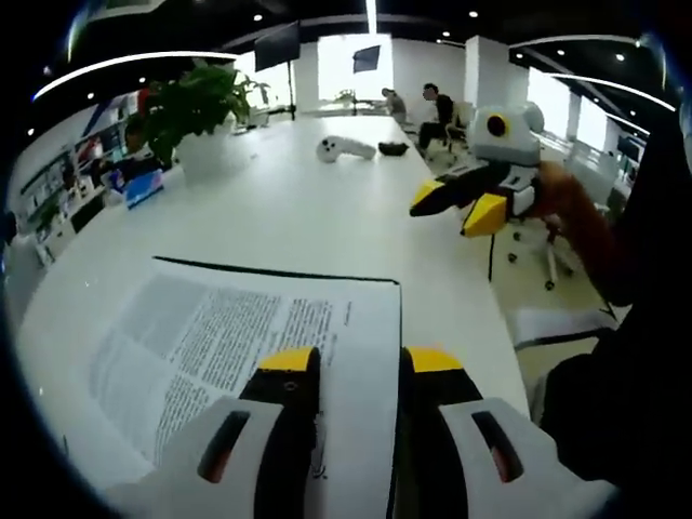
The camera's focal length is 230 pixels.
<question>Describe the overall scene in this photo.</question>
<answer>A gripper with yellow-tipped jaws is at the edge of a long white table in an open office, with printed papers lying in front of it. A second, similar gripper is held out on the right, and a leafy plant stands on the left side of the table. People are sitting in the background near bright windows.</answer>
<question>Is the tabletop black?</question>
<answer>No, the tabletop is white.</answer>
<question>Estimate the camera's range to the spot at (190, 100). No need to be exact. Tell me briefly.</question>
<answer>0.31 metres.</answer>
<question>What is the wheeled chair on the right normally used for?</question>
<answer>It is normally used for sitting on, such as when working at a desk.</answer>
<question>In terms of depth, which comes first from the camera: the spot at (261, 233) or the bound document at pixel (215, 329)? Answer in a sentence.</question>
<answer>That's the bound document at pixel (215, 329).</answer>
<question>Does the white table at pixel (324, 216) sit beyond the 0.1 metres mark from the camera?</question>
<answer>yep</answer>
